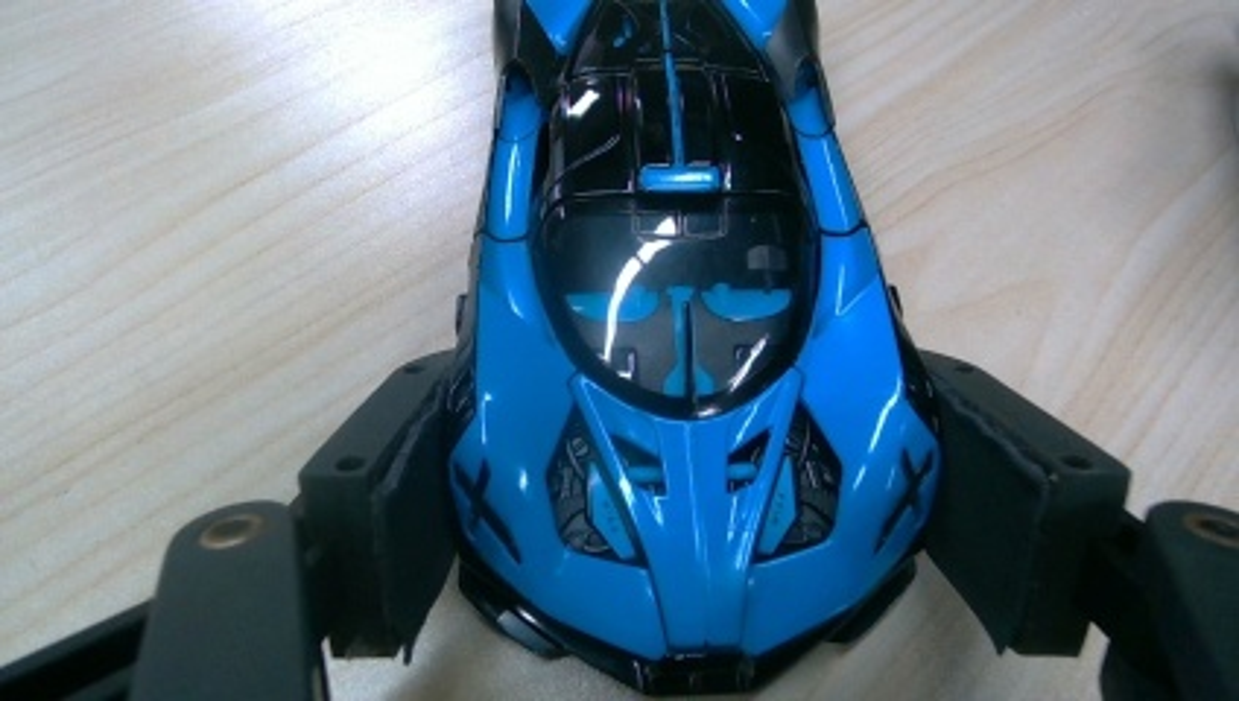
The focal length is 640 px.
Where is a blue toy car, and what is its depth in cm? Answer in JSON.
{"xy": [694, 462], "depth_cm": 7.4}
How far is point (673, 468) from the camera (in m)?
0.07
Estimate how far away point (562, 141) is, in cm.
8.8
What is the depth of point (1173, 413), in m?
0.11
